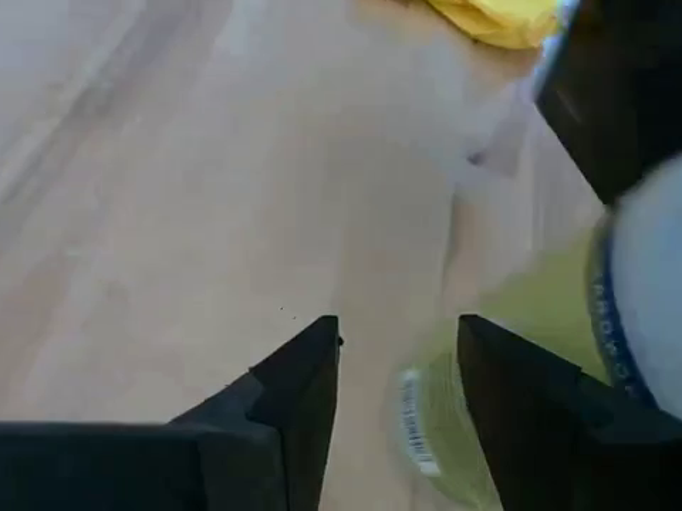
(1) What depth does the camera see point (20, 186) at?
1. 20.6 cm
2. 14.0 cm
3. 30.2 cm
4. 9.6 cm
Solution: 1.
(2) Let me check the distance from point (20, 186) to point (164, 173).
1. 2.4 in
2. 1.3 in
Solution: 1.
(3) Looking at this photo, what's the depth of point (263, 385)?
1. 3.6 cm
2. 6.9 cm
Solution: 2.
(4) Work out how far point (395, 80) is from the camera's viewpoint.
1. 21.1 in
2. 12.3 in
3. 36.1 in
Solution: 2.
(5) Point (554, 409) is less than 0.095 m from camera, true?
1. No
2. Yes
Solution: 2.
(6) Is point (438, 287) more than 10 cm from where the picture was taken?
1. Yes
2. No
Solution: 1.
